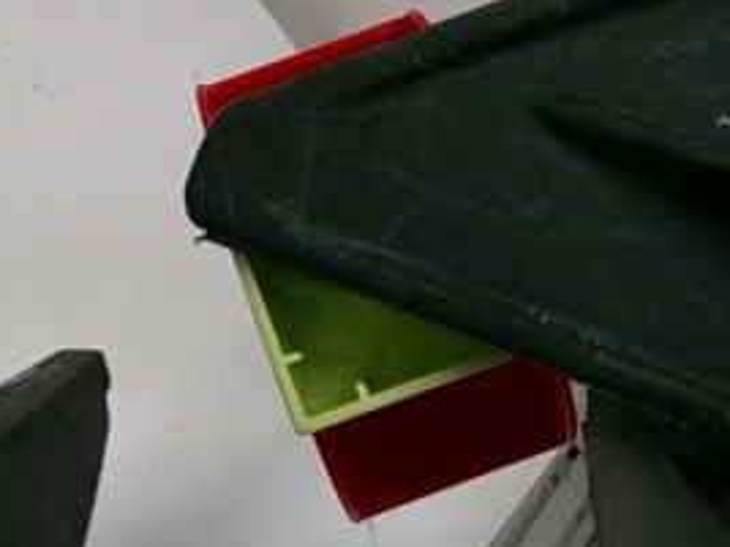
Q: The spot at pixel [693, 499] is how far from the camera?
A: 95 mm
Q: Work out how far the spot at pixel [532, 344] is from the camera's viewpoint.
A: 100 mm
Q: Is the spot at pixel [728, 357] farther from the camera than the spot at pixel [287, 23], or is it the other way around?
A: the spot at pixel [287, 23]
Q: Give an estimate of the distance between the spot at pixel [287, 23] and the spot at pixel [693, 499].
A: 766 mm
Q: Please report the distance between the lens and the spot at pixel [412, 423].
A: 132 mm
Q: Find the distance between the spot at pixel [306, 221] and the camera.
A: 103 mm
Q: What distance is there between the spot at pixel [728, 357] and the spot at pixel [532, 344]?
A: 19 mm
